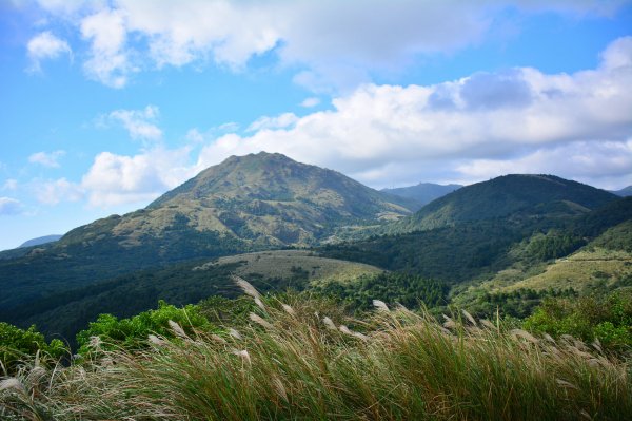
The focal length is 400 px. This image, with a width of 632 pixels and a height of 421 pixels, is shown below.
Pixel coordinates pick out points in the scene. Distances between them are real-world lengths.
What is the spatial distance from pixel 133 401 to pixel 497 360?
2.85 m

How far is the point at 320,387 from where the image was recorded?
285 cm

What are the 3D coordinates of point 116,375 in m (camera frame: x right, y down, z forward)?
(-1.54, 1.27, 3.11)

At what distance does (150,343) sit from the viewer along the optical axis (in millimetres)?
3490

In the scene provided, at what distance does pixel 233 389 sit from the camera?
287 centimetres

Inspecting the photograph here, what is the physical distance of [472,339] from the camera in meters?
3.63

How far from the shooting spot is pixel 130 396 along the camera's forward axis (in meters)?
2.93

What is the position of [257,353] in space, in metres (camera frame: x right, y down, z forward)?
(-0.48, 1.19, 3.34)

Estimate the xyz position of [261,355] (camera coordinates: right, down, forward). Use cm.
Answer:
(-41, 110, 307)

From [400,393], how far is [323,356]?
0.64 m

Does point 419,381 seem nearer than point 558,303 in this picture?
Yes

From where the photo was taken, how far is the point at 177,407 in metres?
2.69

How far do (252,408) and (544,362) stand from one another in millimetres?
2589

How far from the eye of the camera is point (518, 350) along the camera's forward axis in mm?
3705

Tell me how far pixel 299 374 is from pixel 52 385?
1980 mm

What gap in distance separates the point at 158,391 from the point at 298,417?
1001 mm

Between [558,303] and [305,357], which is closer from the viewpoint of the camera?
[305,357]

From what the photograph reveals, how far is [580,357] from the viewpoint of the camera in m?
3.84

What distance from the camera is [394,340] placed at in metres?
3.55

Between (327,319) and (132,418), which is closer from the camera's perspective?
(132,418)

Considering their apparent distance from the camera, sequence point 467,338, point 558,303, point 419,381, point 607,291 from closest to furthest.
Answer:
point 419,381 < point 467,338 < point 558,303 < point 607,291

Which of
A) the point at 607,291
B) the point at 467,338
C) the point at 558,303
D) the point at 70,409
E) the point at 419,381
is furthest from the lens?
the point at 607,291

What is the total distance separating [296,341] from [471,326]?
215 centimetres
